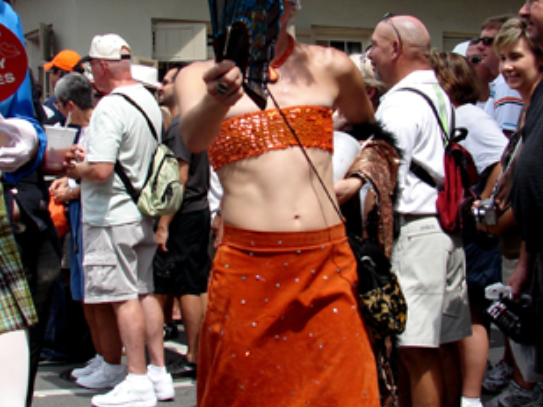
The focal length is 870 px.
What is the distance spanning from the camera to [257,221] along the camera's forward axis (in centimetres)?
275

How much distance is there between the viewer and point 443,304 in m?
4.18

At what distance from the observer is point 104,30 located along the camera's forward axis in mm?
11707

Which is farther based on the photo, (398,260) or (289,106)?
(398,260)

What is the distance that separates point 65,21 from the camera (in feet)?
39.3

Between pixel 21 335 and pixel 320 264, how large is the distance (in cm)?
92

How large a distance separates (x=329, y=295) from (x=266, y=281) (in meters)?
0.20

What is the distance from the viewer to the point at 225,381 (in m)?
2.77

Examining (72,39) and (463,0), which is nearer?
(72,39)

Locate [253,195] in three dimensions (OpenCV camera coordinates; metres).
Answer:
(-0.06, -0.03, 2.75)

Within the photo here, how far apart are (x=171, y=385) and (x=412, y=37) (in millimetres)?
2788

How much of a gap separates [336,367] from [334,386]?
2.3 inches

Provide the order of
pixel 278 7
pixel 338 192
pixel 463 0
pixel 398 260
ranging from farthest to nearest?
pixel 463 0
pixel 398 260
pixel 338 192
pixel 278 7

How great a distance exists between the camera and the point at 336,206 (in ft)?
9.45

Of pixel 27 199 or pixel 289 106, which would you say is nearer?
pixel 289 106

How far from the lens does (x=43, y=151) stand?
2.61 meters

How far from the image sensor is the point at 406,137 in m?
4.01

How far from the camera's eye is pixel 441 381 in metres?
4.09

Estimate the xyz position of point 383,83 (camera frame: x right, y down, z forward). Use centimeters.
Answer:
(61, -66, 474)

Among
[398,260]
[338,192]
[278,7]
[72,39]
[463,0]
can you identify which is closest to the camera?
[278,7]

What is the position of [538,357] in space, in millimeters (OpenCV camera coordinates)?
(1068, 611, 3580)

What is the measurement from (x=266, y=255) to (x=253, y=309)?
173 millimetres

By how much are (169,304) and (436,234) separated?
3575mm
